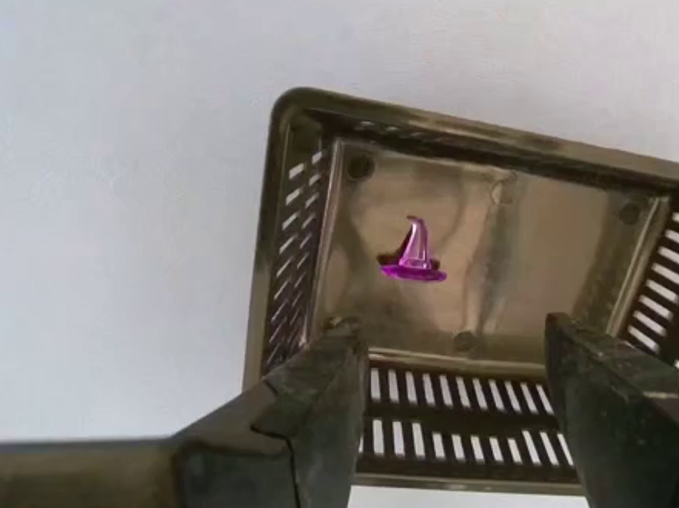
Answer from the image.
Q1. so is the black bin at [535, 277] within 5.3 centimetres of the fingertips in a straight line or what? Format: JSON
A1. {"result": false}

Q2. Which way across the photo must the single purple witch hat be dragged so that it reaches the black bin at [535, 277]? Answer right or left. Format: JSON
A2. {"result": "right"}

